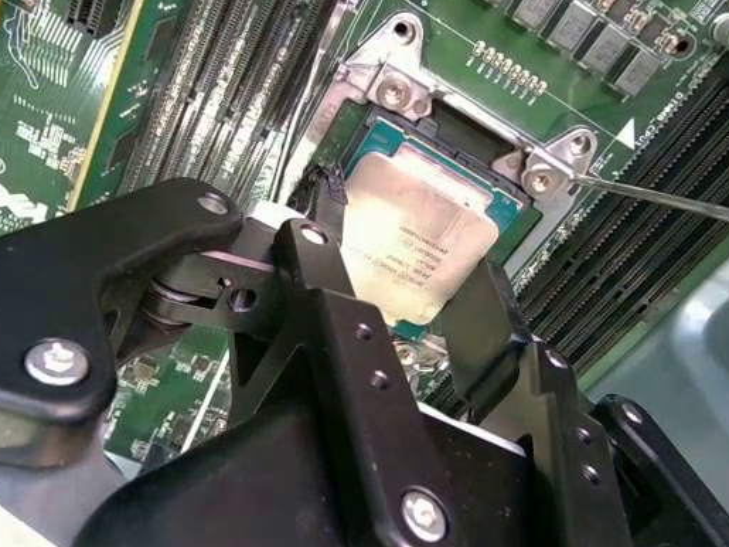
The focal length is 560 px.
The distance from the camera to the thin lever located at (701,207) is 11.1 centimetres.
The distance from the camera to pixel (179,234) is 9.6 centimetres.
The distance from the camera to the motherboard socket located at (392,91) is 14.2 centimetres.
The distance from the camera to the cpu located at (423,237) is 15.5 centimetres.
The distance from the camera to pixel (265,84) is 14.5 centimetres.
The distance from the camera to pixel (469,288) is 15.8 centimetres.
